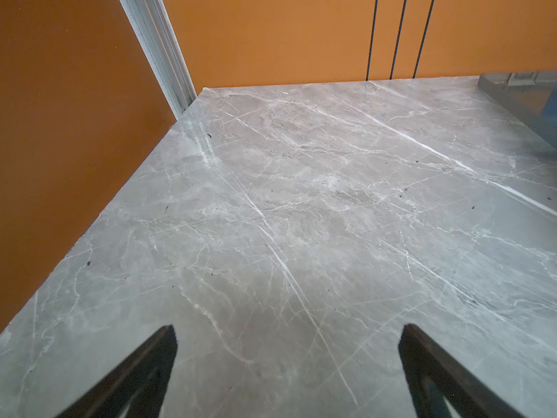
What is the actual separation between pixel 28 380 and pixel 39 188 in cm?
18.3

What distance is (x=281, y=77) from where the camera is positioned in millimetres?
410

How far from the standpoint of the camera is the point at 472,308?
153mm

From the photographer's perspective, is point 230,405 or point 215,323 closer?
point 230,405

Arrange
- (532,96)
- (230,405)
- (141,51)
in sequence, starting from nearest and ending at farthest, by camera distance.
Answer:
(230,405) < (532,96) < (141,51)

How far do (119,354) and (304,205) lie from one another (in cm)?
18.0

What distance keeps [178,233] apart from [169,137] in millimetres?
185

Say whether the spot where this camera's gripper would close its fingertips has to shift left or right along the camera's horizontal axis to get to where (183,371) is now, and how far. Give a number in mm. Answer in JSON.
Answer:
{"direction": "left", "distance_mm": 65}

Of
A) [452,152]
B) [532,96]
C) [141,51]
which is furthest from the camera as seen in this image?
[141,51]

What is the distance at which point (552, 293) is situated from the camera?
0.151m

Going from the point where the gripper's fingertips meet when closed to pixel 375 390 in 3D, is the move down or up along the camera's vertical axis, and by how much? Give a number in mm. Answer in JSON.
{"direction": "down", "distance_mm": 49}

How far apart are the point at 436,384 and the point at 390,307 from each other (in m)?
0.095

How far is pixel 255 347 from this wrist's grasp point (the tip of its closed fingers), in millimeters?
78

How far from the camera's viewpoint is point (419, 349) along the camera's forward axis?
0.265 feet

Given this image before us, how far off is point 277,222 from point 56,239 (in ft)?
0.846

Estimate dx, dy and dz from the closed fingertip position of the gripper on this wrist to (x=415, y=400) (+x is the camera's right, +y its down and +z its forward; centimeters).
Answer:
(4.6, 1.5, -1.1)

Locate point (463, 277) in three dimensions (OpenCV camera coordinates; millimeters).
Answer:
(136, 47, 166)

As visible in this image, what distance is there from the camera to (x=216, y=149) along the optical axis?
31.8 cm

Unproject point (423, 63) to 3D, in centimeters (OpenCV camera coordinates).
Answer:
(22.7, -21.3, 35.3)

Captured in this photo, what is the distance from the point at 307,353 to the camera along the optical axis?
0.153m

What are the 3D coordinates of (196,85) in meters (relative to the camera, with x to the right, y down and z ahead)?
(-0.156, -0.221, 0.450)

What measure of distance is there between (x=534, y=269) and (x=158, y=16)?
548 millimetres

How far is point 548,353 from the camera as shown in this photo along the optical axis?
5.20 inches

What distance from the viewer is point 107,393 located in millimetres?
64

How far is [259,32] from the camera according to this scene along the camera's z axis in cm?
36.8

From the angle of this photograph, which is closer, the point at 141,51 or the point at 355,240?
the point at 355,240

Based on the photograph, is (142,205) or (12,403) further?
(142,205)
